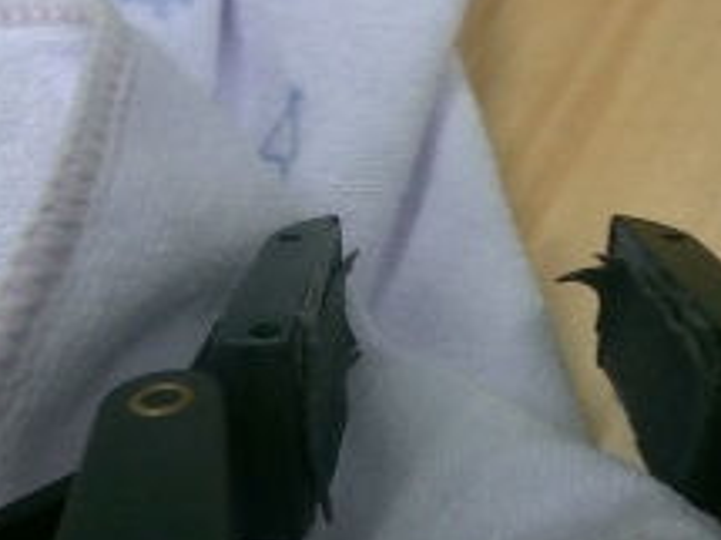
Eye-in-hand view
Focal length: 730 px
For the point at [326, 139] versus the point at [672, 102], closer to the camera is the point at [326, 139].
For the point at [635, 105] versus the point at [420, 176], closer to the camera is the point at [420, 176].
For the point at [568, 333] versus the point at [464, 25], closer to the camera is the point at [568, 333].
